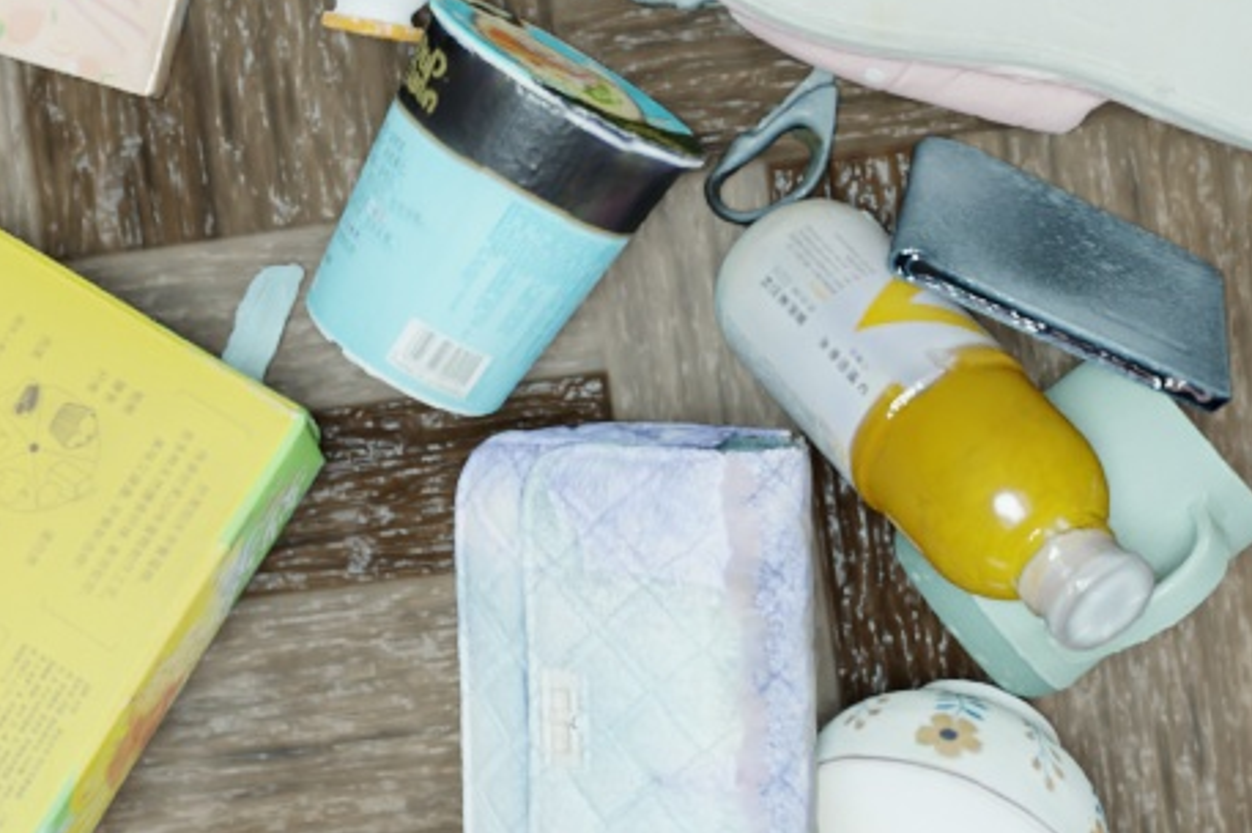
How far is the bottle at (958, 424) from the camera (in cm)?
82.6
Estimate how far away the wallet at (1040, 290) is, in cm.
85.7
